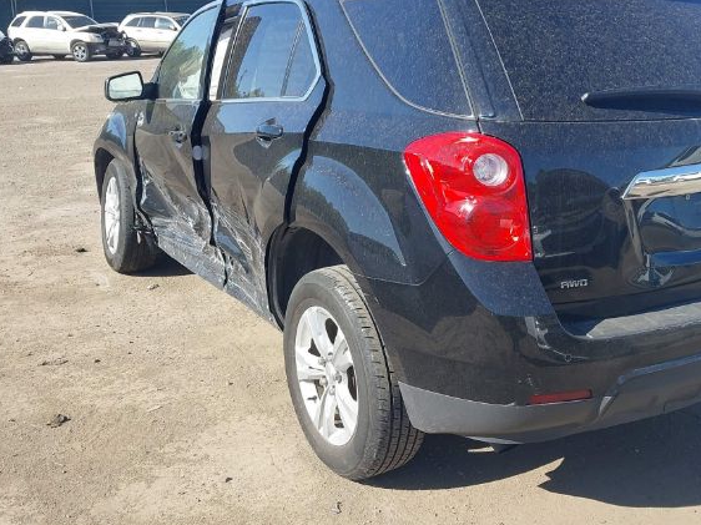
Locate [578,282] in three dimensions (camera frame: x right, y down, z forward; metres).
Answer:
(0.69, 0.06, 2.39)

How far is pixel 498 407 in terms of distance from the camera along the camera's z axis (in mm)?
2395

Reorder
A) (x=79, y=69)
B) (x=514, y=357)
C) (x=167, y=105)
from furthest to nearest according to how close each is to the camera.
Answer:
(x=79, y=69) > (x=167, y=105) > (x=514, y=357)

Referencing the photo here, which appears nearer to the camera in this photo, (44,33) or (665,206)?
(665,206)

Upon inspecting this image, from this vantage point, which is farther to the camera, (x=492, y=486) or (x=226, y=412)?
(x=226, y=412)

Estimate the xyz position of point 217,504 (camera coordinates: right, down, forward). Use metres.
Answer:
(-0.48, 0.88, 2.99)

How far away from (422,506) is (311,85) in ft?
5.30

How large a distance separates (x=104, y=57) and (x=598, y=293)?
29.7 meters

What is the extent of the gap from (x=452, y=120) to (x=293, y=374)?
133 cm

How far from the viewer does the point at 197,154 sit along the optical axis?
396cm

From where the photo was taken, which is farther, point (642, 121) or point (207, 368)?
point (207, 368)

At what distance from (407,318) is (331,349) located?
60 centimetres

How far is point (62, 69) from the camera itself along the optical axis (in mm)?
26047

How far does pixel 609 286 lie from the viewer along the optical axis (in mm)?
2435

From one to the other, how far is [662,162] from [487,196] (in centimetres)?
60

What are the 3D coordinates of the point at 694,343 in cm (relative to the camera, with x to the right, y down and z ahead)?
(108, 26, 245)

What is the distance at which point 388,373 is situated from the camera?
8.74ft

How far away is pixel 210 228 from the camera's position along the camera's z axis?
402 centimetres

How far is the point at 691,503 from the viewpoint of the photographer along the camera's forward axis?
2812 mm

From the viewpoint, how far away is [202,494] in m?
3.06

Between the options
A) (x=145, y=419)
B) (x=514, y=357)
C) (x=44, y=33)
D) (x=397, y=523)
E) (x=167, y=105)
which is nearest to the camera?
(x=514, y=357)

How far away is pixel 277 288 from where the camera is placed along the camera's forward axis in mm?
3422

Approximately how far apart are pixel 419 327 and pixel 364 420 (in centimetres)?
48
